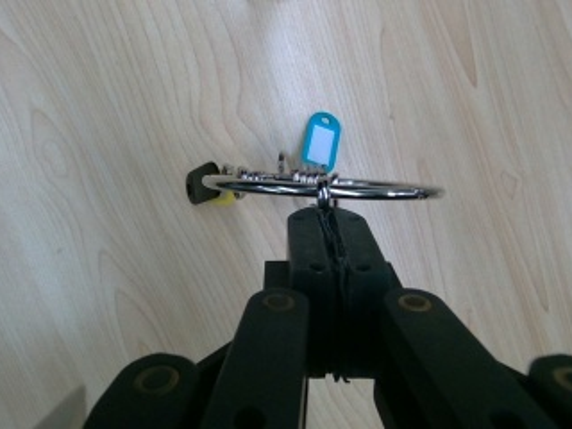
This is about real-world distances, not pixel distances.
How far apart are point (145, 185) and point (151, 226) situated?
2.7 cm

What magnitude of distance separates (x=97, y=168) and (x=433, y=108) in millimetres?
225

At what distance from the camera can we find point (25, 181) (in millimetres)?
243

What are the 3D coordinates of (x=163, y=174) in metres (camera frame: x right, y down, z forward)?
(-0.079, -0.026, 0.251)

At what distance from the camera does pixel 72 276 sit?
252 millimetres

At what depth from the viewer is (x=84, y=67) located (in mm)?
240

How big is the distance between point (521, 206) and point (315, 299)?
0.258 metres

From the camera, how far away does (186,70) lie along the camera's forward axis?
9.66 inches

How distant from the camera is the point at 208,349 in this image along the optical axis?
0.267 m

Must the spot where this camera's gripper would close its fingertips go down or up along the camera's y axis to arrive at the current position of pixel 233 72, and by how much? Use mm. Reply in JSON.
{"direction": "up", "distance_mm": 97}

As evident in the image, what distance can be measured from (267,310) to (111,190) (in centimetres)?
21.1

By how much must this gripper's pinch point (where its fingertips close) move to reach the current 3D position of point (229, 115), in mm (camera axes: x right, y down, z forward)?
(-46, -70, 139)

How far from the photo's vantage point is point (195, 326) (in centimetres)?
26.5

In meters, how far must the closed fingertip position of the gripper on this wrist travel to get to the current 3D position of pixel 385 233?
0.170

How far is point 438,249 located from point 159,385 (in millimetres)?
255

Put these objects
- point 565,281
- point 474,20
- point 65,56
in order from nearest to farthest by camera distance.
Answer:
point 65,56, point 474,20, point 565,281

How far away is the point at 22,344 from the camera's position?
0.254 m

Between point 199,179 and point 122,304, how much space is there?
0.098 m

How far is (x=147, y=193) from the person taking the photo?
25.2 centimetres

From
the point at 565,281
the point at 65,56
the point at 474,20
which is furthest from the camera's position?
the point at 565,281

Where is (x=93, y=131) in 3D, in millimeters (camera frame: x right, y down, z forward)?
(-121, -52, 244)

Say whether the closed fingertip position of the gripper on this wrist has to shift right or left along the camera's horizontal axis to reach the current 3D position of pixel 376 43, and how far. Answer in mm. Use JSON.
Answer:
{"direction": "right", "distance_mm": 50}

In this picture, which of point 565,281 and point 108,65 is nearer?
point 108,65

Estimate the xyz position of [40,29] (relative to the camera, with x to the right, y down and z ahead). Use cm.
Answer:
(-14.9, -11.2, 23.5)

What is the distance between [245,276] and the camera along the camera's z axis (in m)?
0.265

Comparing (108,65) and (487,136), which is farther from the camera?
(487,136)

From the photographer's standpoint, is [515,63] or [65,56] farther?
[515,63]
